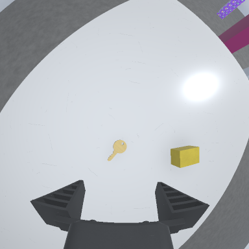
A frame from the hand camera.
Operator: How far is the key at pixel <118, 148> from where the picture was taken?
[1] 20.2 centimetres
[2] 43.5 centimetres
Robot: [1] 20.2 centimetres
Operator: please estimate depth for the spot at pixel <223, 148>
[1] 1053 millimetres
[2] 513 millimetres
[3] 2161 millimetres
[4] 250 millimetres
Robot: [4] 250 millimetres
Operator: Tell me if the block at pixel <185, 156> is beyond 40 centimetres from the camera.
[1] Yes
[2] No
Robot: [2] No
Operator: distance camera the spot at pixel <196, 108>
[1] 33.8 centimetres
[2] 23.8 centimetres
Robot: [2] 23.8 centimetres
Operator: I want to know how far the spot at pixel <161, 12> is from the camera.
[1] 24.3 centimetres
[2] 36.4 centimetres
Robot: [1] 24.3 centimetres
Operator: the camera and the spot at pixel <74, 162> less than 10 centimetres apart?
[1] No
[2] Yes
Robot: [1] No
